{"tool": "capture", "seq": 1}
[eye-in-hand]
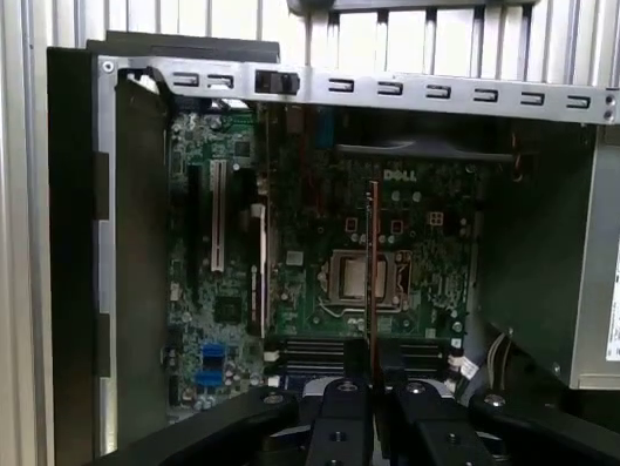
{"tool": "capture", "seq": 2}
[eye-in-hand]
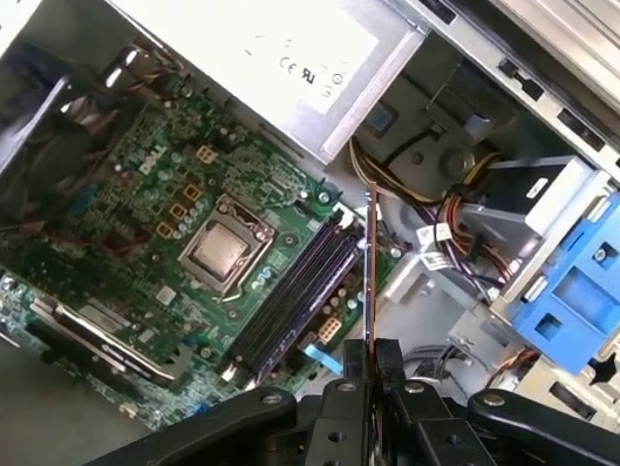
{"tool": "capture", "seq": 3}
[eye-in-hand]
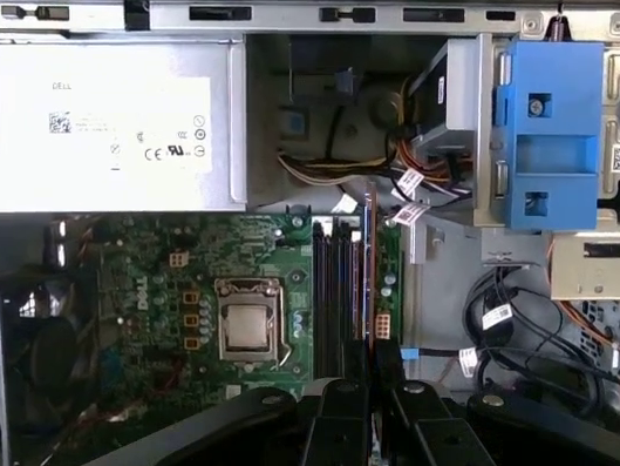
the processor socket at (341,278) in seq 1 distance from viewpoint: 15 inches
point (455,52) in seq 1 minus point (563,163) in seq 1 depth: 4 inches
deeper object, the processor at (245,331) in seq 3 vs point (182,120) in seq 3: the processor at (245,331) in seq 3
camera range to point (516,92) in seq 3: 8 inches
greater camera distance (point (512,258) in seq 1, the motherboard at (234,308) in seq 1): the motherboard at (234,308) in seq 1
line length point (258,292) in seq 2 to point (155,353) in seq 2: 4 inches
